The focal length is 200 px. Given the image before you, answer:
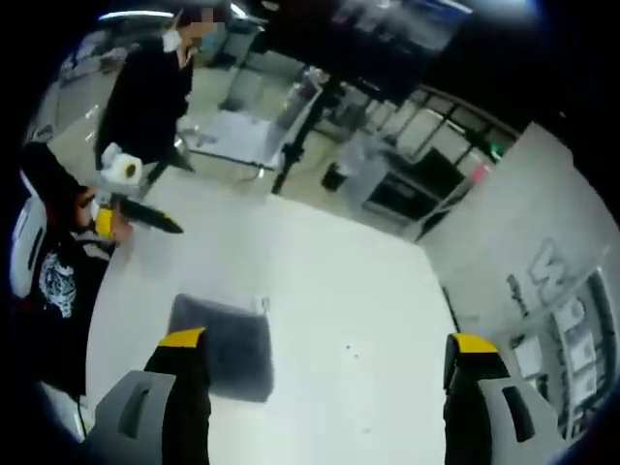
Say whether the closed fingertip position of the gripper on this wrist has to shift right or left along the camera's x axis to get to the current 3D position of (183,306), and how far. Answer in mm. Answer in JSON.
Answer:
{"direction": "left", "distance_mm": 260}

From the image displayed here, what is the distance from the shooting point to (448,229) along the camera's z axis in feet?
7.799

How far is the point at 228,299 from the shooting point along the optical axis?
1.274ft

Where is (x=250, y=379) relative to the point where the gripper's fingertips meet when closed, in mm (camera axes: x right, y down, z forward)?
(-137, 183, 155)

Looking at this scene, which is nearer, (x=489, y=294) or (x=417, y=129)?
(x=489, y=294)

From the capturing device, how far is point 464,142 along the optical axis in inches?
107.00

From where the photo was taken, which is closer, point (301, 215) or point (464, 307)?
point (301, 215)

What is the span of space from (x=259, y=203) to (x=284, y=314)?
35.2 centimetres

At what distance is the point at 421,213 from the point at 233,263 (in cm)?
260.2

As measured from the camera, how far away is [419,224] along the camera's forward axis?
2.640 metres

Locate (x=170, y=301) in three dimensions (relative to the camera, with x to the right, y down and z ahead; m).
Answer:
(-0.301, 0.119, 0.315)

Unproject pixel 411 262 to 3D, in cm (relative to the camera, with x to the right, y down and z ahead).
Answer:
(39.5, 9.0, 85.9)

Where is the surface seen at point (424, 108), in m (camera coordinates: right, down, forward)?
(2.293, -2.995, 3.497)

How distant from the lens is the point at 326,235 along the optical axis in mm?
676

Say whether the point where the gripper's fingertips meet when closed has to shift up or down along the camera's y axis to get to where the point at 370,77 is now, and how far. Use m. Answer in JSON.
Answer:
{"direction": "up", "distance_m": 0.418}

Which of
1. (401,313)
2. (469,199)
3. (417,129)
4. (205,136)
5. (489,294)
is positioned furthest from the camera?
(417,129)

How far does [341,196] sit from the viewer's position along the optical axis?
2.472 meters

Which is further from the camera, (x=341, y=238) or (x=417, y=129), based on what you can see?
(x=417, y=129)

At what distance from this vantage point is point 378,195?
221.6 cm

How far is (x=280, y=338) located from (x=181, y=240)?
0.320 metres

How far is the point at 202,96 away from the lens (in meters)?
2.505

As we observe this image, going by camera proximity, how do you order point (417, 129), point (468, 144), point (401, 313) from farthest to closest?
point (417, 129) > point (468, 144) > point (401, 313)

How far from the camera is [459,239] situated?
2.228m

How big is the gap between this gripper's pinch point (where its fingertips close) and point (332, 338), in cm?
36.8

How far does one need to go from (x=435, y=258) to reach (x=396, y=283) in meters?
2.228

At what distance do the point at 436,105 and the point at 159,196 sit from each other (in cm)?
494.4

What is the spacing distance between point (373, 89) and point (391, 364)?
0.687 m
